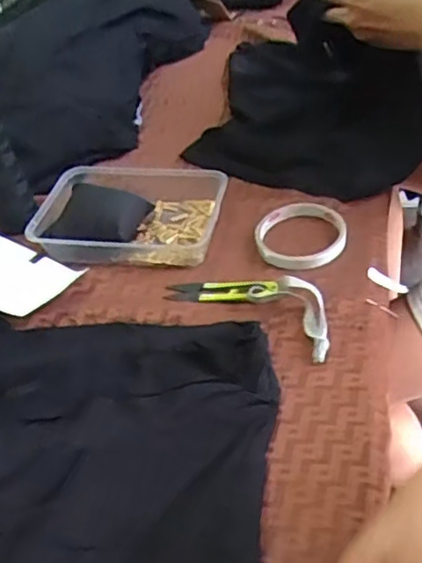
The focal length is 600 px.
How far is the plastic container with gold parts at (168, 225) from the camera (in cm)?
59.3
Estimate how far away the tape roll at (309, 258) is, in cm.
57.3
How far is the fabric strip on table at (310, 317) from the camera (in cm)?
49.0
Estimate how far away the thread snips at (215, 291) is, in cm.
52.4
